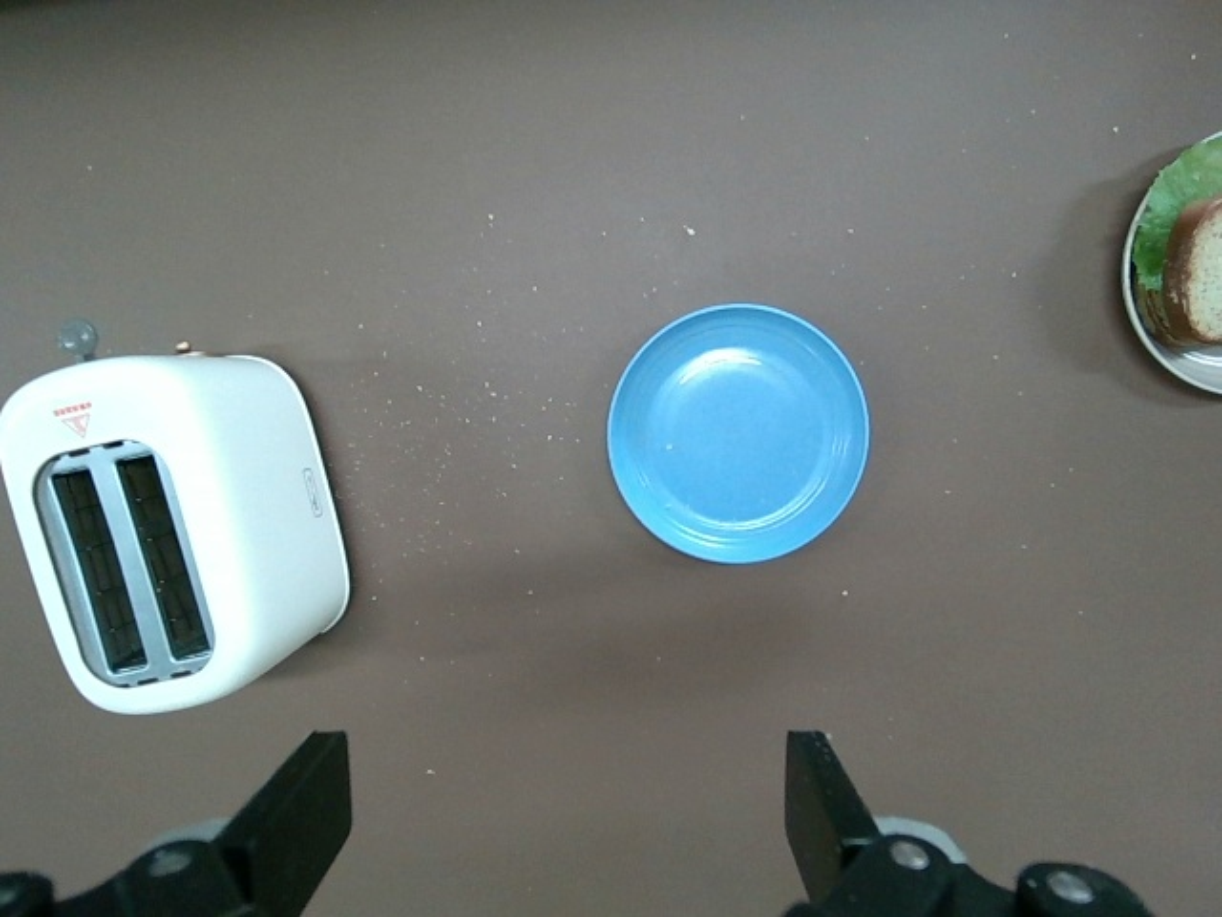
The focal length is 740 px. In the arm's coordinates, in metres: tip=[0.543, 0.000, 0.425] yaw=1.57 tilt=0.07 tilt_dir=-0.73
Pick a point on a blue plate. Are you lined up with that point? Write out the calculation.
Blue plate: pixel (739, 419)
Going straight down, the gripper lands at: (630, 470)
Offset right in the picture ≈ 0.085 m
Offset up in the picture ≈ 0.038 m
Picture right, in the arm's axes = (cos(yaw), sin(yaw)) = (cos(1.57), sin(1.57)) = (0.001, 1.000)
Picture up, in the arm's axes = (-sin(yaw), cos(yaw)) = (-1.000, 0.001)
Move = offset right × picture right + offset up × picture up = 0.085 × (0.001, 1.000) + 0.038 × (-1.000, 0.001) = (-0.038, 0.085) m
New position = tip + move = (0.543, 0.000) + (-0.038, 0.085) = (0.505, 0.085) m
Distance to move = √((-0.038)² + 0.085²) = 0.093 m
Lined up (within 0.02 m)? 0.093 ≥ 0.02, so no
